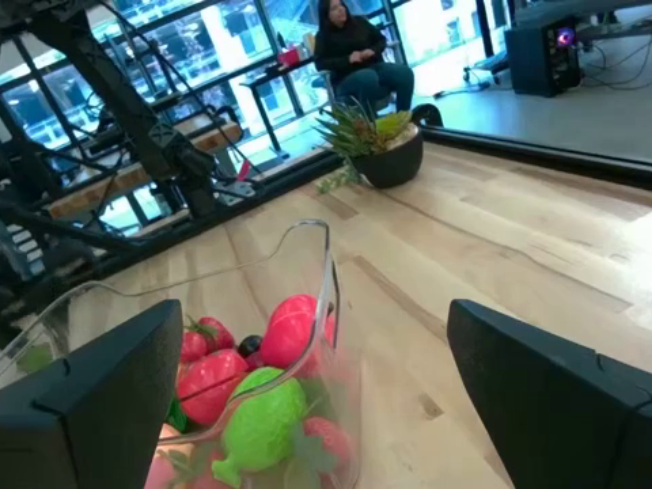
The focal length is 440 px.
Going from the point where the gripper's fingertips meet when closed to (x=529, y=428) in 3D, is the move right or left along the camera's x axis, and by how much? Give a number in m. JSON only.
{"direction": "right", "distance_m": 0.037}

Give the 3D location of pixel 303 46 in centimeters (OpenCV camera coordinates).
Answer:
(-18.8, -160.9, 359.4)

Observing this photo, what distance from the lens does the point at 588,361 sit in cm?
8.0

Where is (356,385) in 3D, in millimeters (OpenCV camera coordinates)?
(21, 99, 315)

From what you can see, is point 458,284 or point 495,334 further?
point 458,284

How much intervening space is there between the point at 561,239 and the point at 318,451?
275mm

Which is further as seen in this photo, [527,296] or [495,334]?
[527,296]

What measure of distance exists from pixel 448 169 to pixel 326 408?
0.428 meters

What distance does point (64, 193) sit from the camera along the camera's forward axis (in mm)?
1654

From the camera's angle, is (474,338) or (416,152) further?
(416,152)

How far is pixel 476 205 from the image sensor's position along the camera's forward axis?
0.488 m

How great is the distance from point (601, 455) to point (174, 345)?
0.252 feet

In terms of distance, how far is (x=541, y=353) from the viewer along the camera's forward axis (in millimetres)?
83

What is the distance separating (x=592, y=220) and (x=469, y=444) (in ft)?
0.799

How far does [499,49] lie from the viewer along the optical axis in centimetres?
397.3

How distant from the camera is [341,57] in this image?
2.976 meters

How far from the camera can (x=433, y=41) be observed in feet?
13.267

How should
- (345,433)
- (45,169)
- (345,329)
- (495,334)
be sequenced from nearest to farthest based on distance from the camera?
(495,334) < (345,433) < (345,329) < (45,169)

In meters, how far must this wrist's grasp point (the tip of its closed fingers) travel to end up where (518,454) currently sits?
0.048

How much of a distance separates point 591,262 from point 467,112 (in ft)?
11.867

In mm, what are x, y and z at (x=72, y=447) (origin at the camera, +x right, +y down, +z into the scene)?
(-32, 25, 52)

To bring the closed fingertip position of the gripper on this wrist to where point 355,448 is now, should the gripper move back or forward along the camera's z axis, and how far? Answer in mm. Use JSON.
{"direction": "forward", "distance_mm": 159}

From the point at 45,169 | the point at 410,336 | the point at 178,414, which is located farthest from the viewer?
the point at 45,169

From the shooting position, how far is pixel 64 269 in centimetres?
46.5

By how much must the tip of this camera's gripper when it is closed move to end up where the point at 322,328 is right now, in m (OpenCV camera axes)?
(-0.003, 0.025, 0.122)

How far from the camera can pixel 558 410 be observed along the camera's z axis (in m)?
0.079

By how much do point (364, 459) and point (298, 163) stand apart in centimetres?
60.9
